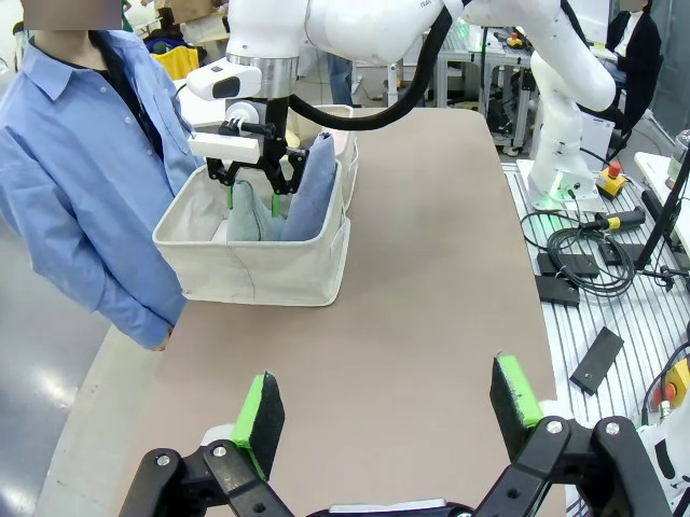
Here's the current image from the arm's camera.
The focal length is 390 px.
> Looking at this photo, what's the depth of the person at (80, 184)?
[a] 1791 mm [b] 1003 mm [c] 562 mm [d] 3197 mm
c
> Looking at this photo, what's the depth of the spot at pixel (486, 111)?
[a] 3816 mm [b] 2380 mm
b
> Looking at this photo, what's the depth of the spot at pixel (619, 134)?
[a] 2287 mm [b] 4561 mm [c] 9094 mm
a
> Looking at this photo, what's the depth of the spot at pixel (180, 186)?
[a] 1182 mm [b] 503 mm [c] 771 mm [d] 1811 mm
c
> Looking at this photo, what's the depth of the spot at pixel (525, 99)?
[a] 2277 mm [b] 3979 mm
a
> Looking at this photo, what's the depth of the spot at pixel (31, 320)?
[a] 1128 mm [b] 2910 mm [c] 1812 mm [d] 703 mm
c
